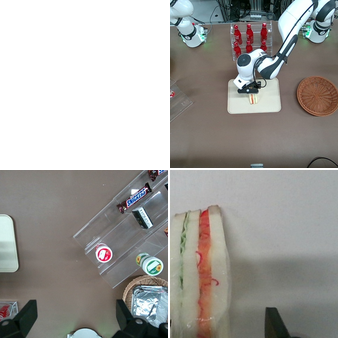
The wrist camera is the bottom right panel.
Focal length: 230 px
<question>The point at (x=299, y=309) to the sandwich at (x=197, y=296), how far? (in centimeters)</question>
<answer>12.5 cm</answer>
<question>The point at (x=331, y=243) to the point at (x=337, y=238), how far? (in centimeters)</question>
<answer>0.8 cm</answer>
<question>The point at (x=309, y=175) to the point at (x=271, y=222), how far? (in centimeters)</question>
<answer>5.9 cm</answer>
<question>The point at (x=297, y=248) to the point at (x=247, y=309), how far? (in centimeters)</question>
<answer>8.1 cm</answer>
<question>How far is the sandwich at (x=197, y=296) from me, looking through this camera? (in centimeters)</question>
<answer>16.2 cm</answer>
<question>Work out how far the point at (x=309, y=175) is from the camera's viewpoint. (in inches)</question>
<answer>9.1 in</answer>
